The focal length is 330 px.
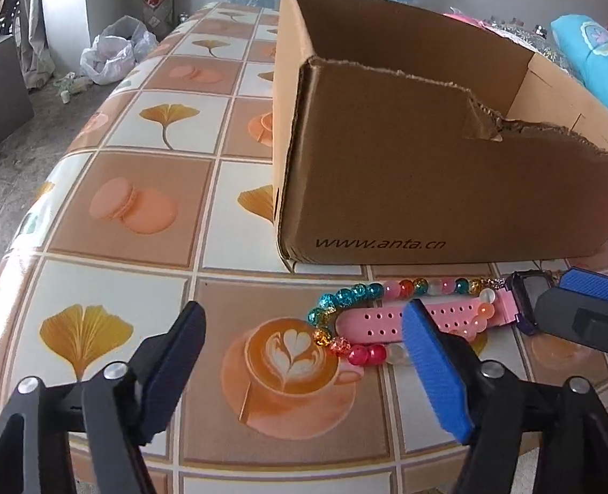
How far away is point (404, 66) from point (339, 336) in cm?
28.2

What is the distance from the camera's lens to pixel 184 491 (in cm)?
10.3

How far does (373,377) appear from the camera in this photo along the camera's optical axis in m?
0.15

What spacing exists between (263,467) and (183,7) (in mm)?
2187

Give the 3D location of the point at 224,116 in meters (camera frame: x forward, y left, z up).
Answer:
(0.263, 0.069, 0.112)

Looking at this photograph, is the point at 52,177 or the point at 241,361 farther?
the point at 52,177

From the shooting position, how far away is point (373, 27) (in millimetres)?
261

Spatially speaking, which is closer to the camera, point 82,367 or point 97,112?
point 82,367

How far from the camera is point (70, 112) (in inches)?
40.48

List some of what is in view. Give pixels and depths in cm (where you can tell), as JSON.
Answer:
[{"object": "box", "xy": [410, 182], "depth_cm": 13.8}, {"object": "multicolour bracelet", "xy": [346, 297]}, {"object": "tiled-print table", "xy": [132, 203], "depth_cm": 18.9}]

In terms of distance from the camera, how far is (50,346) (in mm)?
125

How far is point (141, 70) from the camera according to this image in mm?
302

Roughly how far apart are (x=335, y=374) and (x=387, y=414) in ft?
0.11

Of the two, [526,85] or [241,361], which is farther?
[526,85]

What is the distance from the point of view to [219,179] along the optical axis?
21.4 cm

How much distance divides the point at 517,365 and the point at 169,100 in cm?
34.5

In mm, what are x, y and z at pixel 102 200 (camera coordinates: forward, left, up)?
(186, 133, 29)

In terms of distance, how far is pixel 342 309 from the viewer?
170 mm
